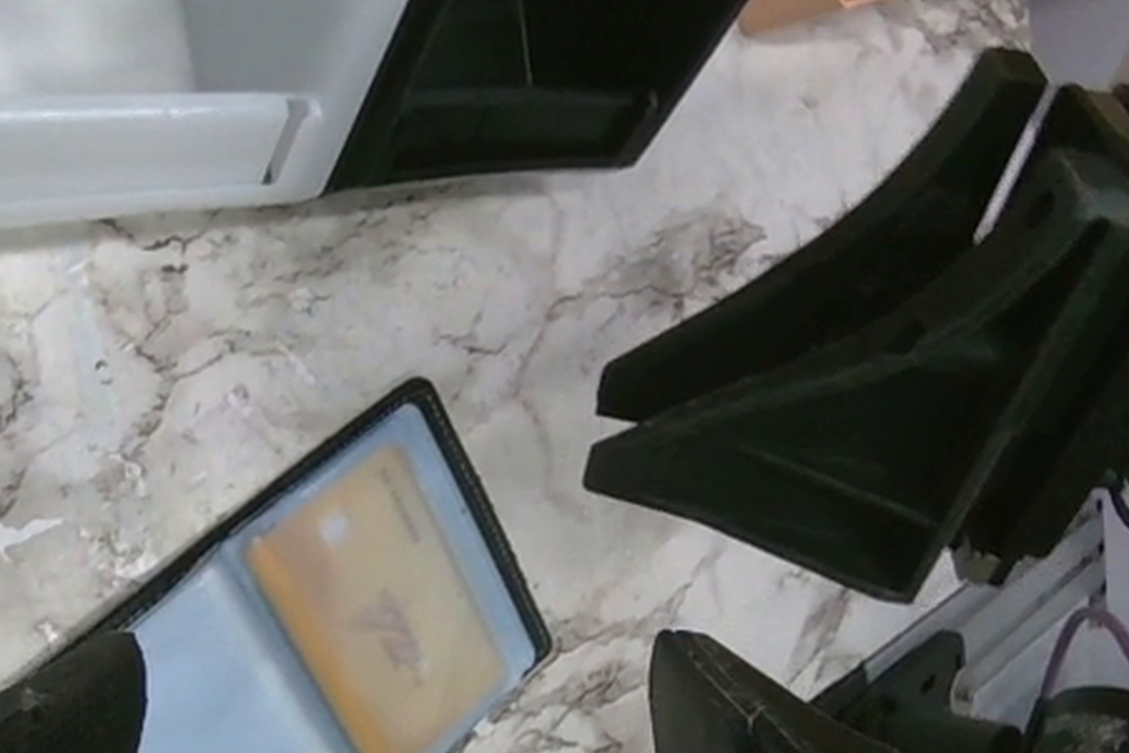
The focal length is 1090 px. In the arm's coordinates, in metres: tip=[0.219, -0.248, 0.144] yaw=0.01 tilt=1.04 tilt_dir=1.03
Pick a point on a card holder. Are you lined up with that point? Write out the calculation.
Card holder: at (339, 628)
Spot straight below the gripper: (23, 575)
Error right in the image ≈ 0.083 m
Error up in the image ≈ -0.020 m
Image right, in the arm's axes = (cos(yaw), sin(yaw)) = (cos(0.01), sin(0.01)) = (1.000, 0.010)
Image up, in the arm's axes = (-sin(yaw), cos(yaw)) = (-0.010, 1.000)
Move = error right * image right + error up * image up = 0.083 * (1.000, 0.010) + (-0.020) * (-0.010, 1.000) = (0.083, -0.019) m
Target = tip + move = (0.219, -0.248) + (0.083, -0.019) = (0.302, -0.267) m
Length of the move = sqrt(0.083^2 + (-0.019)^2) = 0.085 m
Lined up (within 0.02 m)? 0.085 >= 0.02, so no
